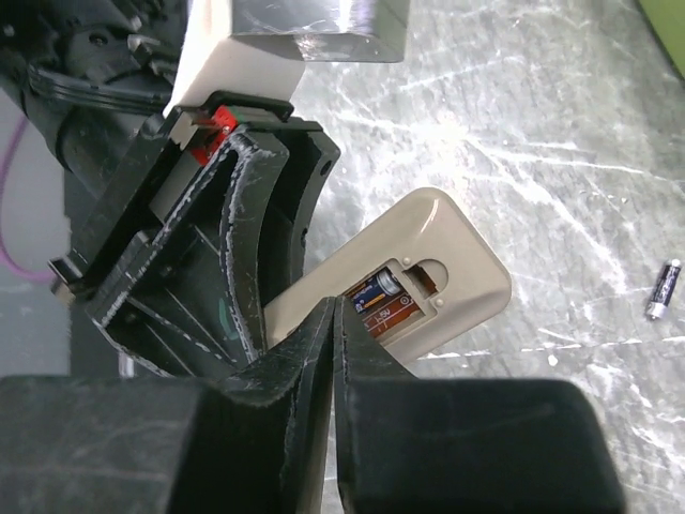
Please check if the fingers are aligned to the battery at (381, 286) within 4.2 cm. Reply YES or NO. YES
